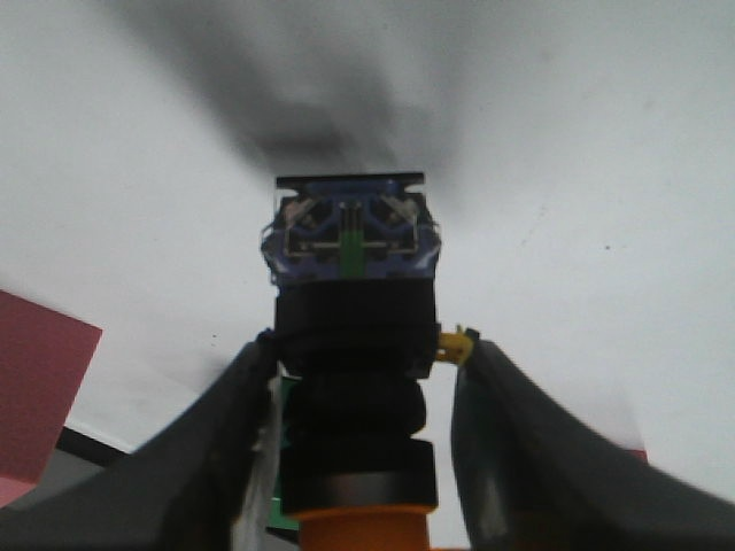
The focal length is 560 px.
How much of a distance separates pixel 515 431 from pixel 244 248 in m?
0.12

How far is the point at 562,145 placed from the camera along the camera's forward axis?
131 millimetres

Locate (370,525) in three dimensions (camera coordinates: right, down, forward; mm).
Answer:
(0, 46, 95)

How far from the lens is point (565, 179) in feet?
0.46

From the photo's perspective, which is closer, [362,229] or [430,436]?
[362,229]

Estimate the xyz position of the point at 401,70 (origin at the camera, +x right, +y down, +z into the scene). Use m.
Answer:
(0.007, -0.038, 0.121)

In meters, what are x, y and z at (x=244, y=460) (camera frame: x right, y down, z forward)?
(-0.020, 0.034, 0.090)

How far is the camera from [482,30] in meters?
0.11

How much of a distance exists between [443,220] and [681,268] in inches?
2.69

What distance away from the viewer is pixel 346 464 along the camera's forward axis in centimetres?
9.5

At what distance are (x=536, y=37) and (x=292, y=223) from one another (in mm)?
60

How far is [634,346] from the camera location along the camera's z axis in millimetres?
195

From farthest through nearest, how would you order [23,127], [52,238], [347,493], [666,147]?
[52,238] → [23,127] → [666,147] → [347,493]

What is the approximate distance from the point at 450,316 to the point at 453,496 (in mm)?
221

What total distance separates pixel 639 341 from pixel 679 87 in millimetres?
104

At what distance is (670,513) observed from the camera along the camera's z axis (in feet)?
0.20

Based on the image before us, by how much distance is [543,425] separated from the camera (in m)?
0.08

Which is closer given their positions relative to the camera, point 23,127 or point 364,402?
point 364,402

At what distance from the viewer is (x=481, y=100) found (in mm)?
124

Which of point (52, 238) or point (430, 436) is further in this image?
point (430, 436)

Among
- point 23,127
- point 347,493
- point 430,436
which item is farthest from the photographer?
point 430,436

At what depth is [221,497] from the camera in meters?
0.08

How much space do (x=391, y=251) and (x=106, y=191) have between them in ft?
0.33
